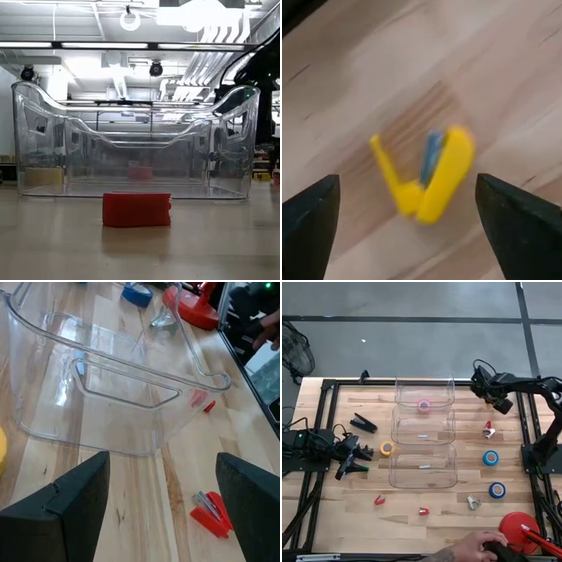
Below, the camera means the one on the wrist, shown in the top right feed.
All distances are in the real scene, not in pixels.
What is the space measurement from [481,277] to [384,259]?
43 millimetres

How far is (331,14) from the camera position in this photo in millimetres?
121

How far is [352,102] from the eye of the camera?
123mm

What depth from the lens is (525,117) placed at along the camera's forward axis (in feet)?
0.407

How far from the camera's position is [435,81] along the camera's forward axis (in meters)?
0.123

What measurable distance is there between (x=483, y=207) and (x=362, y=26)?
9.0 centimetres

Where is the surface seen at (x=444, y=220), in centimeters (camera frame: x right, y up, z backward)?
(0.9, -3.5, -12.5)

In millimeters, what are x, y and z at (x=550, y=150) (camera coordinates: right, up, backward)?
(52, -4, -125)

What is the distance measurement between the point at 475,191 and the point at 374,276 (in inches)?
2.33

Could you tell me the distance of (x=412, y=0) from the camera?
0.400 feet

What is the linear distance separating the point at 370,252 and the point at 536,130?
3.51 inches

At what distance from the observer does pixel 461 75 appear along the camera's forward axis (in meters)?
0.123

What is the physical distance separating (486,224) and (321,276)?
2.27 inches

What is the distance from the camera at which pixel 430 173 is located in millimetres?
116

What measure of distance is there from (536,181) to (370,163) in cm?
7.0

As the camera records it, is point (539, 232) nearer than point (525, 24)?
Yes

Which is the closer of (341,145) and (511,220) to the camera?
(511,220)

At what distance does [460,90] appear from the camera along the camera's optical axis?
0.123 m

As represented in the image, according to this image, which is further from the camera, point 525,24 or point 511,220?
point 525,24

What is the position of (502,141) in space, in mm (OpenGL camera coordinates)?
(33, 0, -124)

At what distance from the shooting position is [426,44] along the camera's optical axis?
0.123 meters
